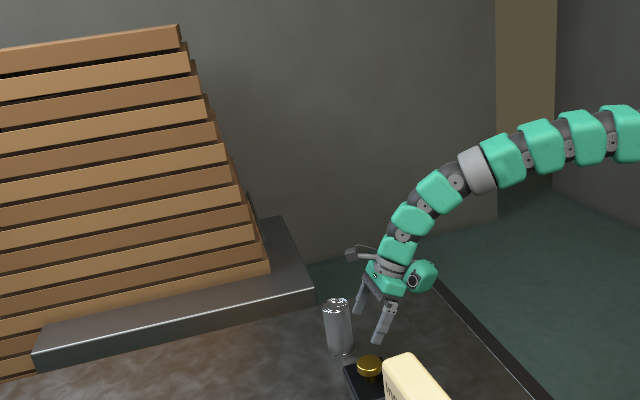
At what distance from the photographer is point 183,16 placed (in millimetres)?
2859

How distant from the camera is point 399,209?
40.75 inches

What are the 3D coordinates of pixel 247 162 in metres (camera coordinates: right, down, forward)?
(-0.438, -0.227, 3.200)

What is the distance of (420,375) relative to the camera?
0.692 meters

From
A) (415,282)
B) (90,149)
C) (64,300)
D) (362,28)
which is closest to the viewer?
(415,282)

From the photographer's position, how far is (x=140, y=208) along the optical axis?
208.1cm

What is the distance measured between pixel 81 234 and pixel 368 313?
124.8 centimetres

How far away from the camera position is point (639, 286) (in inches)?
110.07

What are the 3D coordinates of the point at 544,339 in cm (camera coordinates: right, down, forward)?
(106.0, 65.9, 249.9)

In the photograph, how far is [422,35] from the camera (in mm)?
3199

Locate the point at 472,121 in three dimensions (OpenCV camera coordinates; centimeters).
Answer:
(99.7, -51.3, 346.1)

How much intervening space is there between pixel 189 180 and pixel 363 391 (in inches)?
48.22

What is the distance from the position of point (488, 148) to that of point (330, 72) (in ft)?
7.447

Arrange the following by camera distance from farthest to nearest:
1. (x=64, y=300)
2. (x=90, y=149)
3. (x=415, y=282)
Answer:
(x=64, y=300) > (x=90, y=149) > (x=415, y=282)

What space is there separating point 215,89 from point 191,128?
1060 millimetres

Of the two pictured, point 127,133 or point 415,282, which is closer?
point 415,282

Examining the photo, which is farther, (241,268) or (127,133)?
(241,268)

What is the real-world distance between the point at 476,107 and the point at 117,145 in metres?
2.327

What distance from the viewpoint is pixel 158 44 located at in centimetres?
190.5

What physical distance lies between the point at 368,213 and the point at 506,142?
2.536 metres

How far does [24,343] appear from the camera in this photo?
2148mm

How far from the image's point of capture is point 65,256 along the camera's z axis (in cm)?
207.3

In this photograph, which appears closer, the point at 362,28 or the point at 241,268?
the point at 241,268
